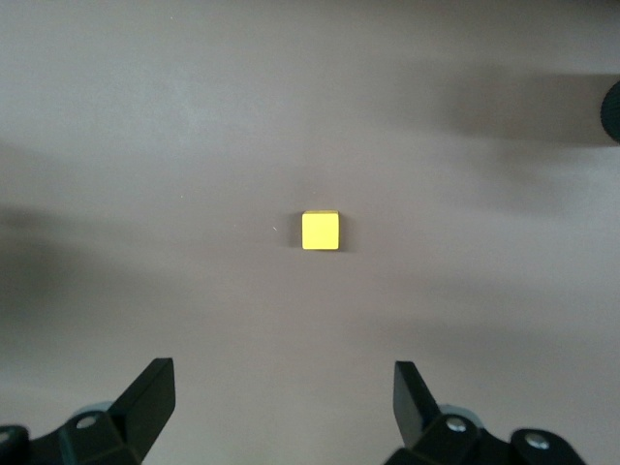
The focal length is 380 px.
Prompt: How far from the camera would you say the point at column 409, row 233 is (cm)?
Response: roughly 55.4 cm

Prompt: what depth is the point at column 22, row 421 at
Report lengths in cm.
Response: roughly 64.2 cm

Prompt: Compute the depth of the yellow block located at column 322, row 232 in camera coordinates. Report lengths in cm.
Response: roughly 51.7 cm

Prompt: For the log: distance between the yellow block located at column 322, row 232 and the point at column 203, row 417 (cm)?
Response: roughly 37.7 cm

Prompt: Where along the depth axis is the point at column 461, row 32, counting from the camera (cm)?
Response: roughly 50.7 cm

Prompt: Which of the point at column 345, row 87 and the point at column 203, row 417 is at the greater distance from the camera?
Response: the point at column 203, row 417

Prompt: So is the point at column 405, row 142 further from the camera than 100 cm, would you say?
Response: no

